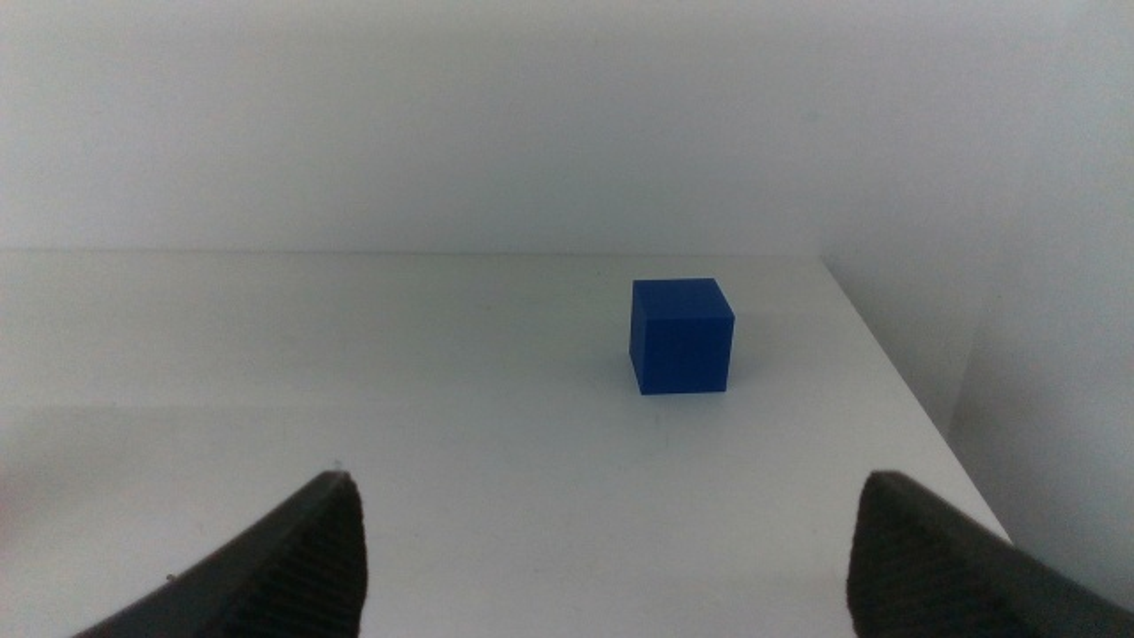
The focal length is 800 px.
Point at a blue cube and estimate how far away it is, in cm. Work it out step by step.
Position in the image: (683, 318)
Edges: (682, 280), (682, 392)
Size in pixels = 392 - 280 = 112 px
True size ≈ 6.7 cm
Distance = focal length * true size / size in pixels = 800 * 6.7 / 112 = 47.9 cm
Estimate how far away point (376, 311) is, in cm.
55.4
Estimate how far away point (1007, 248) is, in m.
0.65
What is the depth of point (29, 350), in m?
0.49
